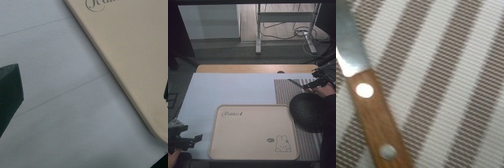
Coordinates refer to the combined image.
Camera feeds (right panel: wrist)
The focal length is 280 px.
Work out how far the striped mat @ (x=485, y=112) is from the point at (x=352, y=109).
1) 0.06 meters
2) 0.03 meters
1

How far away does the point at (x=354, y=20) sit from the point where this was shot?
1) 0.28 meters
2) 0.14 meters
2

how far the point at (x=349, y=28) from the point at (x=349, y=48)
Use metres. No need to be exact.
0.01 meters.

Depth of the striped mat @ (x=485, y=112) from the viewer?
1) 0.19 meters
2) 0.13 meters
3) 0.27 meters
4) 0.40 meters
2

